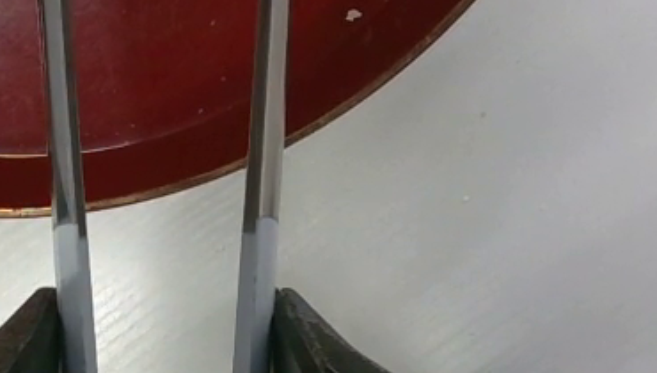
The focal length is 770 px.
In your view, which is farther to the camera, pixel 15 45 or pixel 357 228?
pixel 357 228

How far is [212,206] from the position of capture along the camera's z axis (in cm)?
22.1

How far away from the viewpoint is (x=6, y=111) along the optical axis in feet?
0.65

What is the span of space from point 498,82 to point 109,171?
111mm

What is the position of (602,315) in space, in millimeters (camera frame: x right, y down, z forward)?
(82, 40, 254)

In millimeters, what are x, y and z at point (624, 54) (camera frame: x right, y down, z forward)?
(80, -36, 234)

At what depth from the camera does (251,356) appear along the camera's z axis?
135 millimetres

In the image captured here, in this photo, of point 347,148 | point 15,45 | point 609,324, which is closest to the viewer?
point 15,45

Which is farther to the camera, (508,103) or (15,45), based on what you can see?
(508,103)

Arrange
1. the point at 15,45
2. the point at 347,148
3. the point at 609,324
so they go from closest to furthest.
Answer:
the point at 15,45 → the point at 347,148 → the point at 609,324

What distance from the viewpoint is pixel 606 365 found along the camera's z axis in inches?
10.18

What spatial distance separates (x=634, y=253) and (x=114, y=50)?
16.5 cm

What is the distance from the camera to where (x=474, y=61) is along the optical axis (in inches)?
8.88

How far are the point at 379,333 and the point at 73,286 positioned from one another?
4.97 inches

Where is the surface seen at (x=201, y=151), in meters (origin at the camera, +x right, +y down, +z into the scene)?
(-0.034, -0.009, 0.200)

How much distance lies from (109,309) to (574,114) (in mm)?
145

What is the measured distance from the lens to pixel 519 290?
0.25 metres

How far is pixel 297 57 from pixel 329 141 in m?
0.03

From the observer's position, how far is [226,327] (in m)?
0.23

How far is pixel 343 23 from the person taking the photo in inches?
8.34

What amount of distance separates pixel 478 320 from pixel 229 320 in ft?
0.25

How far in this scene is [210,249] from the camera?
22.4cm
